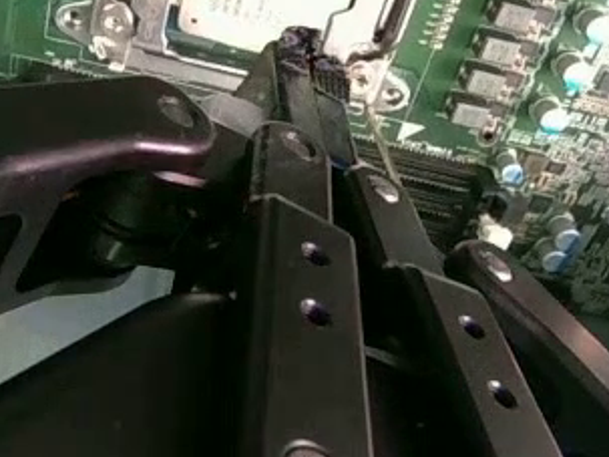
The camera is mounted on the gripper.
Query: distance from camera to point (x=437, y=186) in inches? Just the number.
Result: 9.8
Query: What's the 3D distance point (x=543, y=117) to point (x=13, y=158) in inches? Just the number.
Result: 7.0
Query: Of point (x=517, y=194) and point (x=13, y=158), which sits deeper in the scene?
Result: point (x=517, y=194)
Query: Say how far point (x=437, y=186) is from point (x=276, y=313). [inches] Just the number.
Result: 6.9
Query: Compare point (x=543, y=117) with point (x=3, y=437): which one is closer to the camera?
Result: point (x=3, y=437)
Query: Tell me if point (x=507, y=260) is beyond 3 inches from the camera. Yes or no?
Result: Yes
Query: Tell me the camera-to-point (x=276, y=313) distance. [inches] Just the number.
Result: 3.2
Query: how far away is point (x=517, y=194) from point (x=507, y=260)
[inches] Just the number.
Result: 5.2
